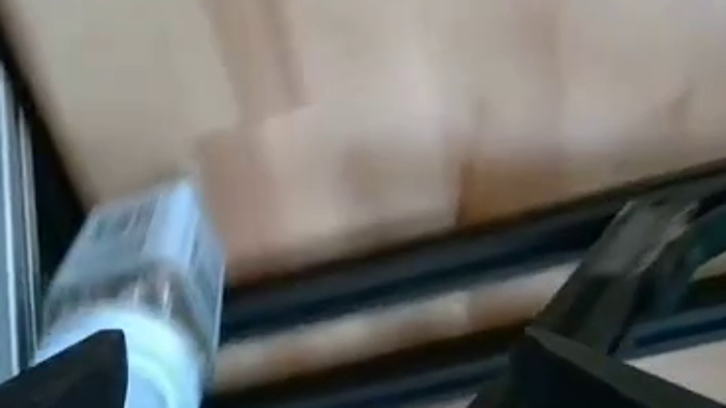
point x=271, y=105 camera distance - 9.7 inches
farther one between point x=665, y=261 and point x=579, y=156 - point x=579, y=156
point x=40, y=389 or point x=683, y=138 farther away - point x=683, y=138
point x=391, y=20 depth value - 9.5 inches
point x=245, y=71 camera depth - 9.5 inches
